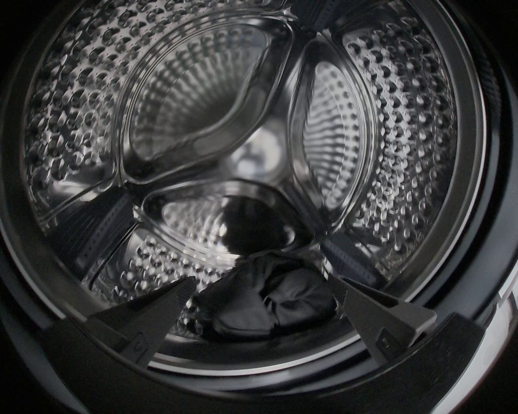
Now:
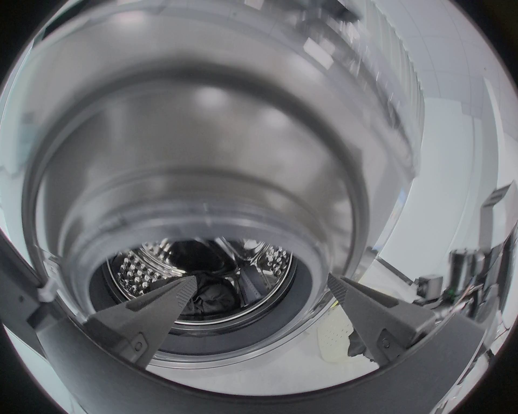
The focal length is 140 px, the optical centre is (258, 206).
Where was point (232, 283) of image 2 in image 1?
[316, 265]
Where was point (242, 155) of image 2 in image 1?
out of view
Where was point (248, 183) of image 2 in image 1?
out of view
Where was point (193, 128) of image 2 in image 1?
out of view
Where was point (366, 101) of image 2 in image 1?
out of view
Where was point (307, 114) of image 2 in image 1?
out of view
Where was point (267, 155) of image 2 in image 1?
out of view
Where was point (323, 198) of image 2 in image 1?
out of view
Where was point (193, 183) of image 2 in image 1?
out of view
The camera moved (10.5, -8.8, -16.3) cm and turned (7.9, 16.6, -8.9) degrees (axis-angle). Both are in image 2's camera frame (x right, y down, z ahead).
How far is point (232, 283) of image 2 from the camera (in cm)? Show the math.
Match in image 1: (316, 265)
Lens distortion: too large to triangulate
Depth by eye: about 41.1 cm
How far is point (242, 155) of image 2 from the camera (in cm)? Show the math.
Match in image 1: out of view, so can't triangulate
Depth by eye: about 7.7 cm
